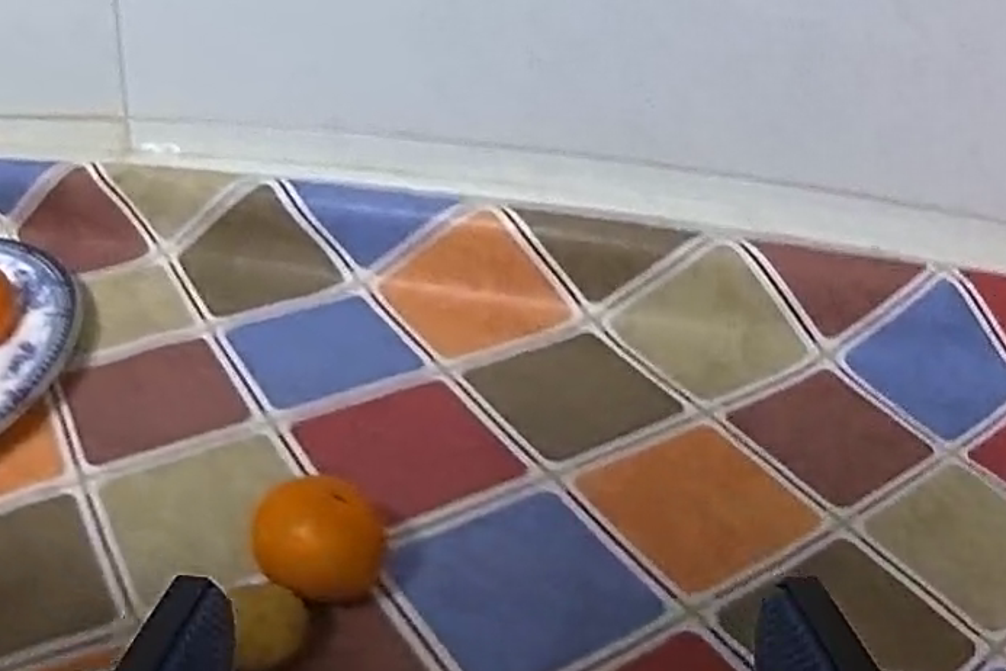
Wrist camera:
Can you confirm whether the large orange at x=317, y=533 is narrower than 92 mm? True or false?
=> True
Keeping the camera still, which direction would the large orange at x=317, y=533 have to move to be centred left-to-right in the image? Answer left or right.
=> Right
